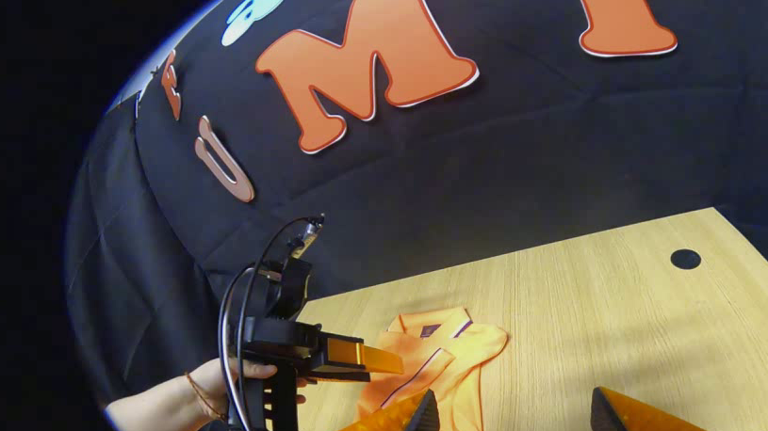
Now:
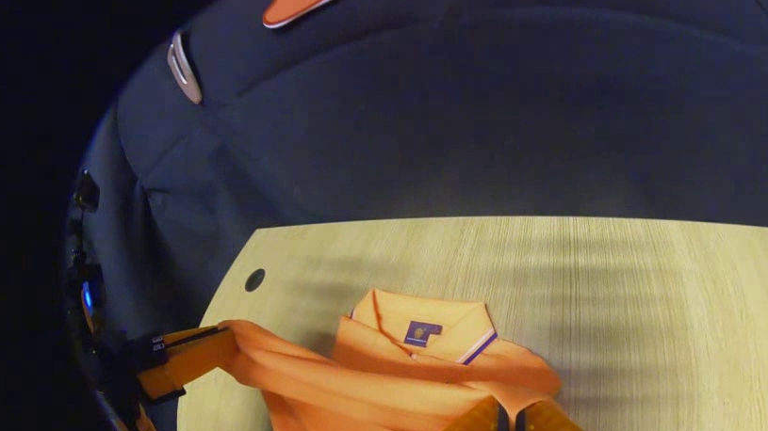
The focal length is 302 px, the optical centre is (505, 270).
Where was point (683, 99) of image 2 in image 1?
[536, 160]
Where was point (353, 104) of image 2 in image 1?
[368, 207]
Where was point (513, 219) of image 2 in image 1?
[479, 261]
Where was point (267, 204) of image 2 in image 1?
[314, 281]
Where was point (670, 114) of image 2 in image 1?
[534, 172]
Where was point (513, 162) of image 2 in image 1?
[464, 225]
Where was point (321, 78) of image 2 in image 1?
[346, 192]
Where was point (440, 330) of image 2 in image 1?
[439, 326]
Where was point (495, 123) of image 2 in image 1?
[446, 205]
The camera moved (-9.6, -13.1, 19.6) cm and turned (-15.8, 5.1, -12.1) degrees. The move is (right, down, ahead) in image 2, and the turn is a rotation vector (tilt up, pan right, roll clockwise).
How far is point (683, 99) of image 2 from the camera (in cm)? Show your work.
Same point in image 1: (536, 160)
Lens distortion: too large to triangulate
Depth ≈ 19.9 cm
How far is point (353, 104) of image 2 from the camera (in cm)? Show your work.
Same point in image 1: (368, 207)
Lens distortion: too large to triangulate
Depth ≈ 25.2 cm
